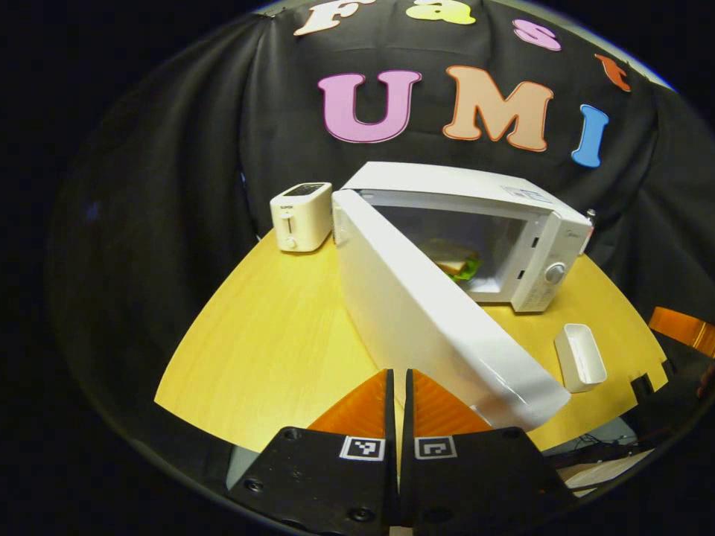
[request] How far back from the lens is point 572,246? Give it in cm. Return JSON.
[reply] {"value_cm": 26.6}
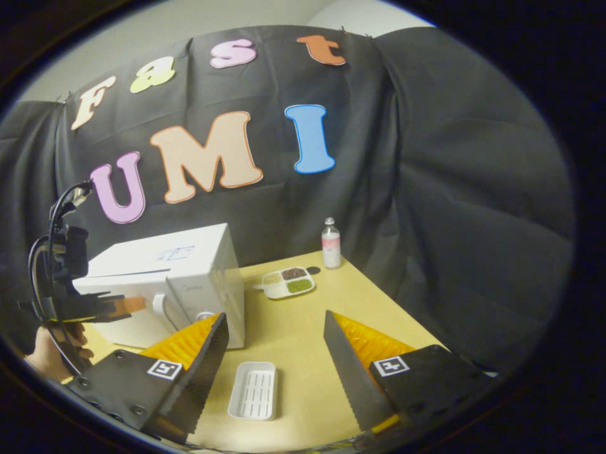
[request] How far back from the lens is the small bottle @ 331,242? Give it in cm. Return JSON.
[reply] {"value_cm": 64.7}
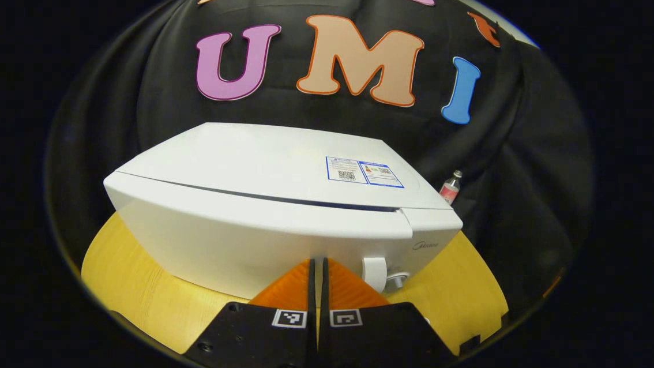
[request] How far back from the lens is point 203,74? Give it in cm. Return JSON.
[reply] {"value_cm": 39.7}
